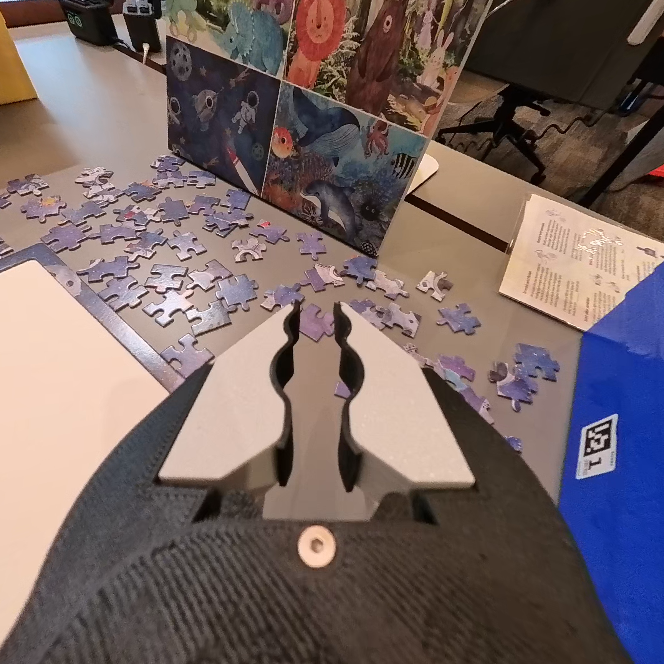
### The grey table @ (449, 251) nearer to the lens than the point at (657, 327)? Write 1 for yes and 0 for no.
0

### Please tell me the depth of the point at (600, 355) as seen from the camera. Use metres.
Approx. 0.253 metres

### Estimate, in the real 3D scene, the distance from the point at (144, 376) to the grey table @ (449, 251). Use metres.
Approx. 0.318 metres

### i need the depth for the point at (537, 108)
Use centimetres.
Approx. 165.4 centimetres

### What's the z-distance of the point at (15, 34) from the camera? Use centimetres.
Approx. 52.2 centimetres

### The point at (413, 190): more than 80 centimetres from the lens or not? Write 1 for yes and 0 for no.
0

